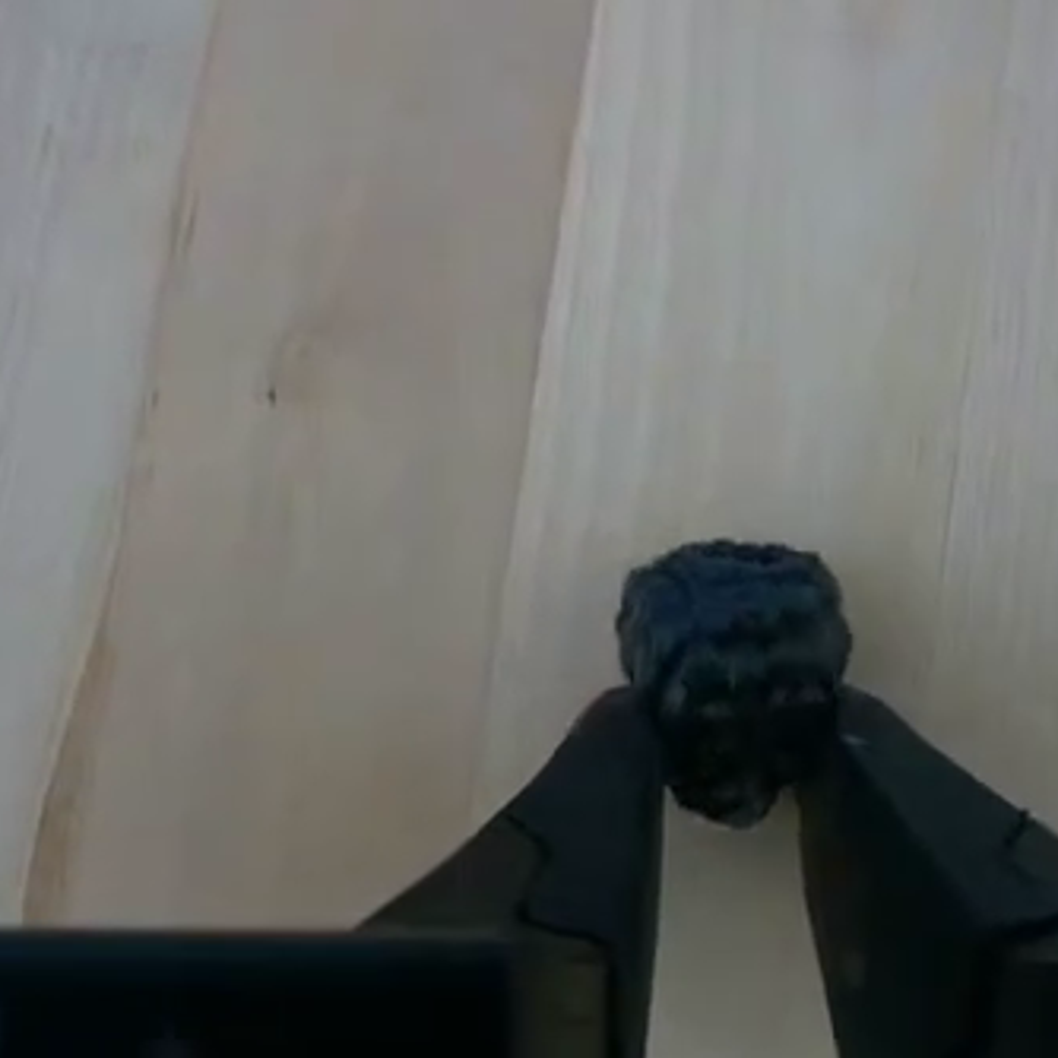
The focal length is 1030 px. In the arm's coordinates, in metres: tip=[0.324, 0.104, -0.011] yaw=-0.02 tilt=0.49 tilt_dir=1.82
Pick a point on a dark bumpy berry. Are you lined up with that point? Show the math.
Dark bumpy berry: pixel (733, 647)
Spot straight below the gripper: (734, 733)
Error right in the picture ≈ 0.001 m
Error up in the picture ≈ 0.008 m
Picture right, in the arm's axes = (cos(yaw), sin(yaw)) = (cos(-0.02), sin(-0.02)) = (1.000, -0.020)
Picture up, in the arm's axes = (-sin(yaw), cos(yaw)) = (0.020, 1.000)
Move = error right × picture right + error up × picture up = 0.001 × (1.000, -0.020) + 0.008 × (0.020, 1.000) = (0.001, 0.008) m
Target = tip + move = (0.324, 0.104) + (0.001, 0.008) = (0.325, 0.112) m
Length of the move = √(0.001² + 0.008²) = 0.008 m
Lined up (within 0.02 m)? 0.008 < 0.02, so yes
